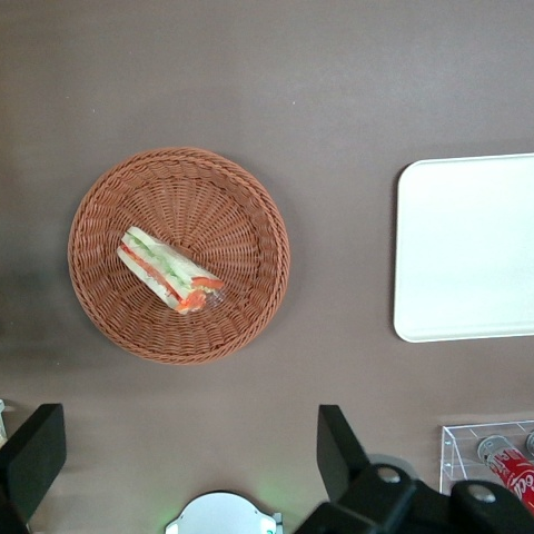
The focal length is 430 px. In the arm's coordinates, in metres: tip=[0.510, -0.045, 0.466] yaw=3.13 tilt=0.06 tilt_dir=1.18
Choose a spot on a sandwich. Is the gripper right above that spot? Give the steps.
Sandwich: pixel (185, 286)
Where the gripper would land: (222, 240)
Gap right in the picture ~ -0.043 m
Gap up in the picture ~ -0.039 m
Picture right, in the arm's axes = (cos(yaw), sin(yaw)) = (cos(3.13), sin(3.13)) = (-1.000, 0.012)
Picture up, in the arm's axes = (-sin(yaw), cos(yaw)) = (-0.012, -1.000)
Move = gap right * picture right + gap up * picture up = -0.043 * (-1.000, 0.012) + (-0.039) * (-0.012, -1.000) = (0.043, 0.038) m
New position = tip + move = (0.510, -0.045) + (0.043, 0.038) = (0.553, -0.007) m
Length of the move = sqrt(0.043**2 + 0.038**2) = 0.057 m
Lined up (within 0.02 m)? 0.057 >= 0.02, so no
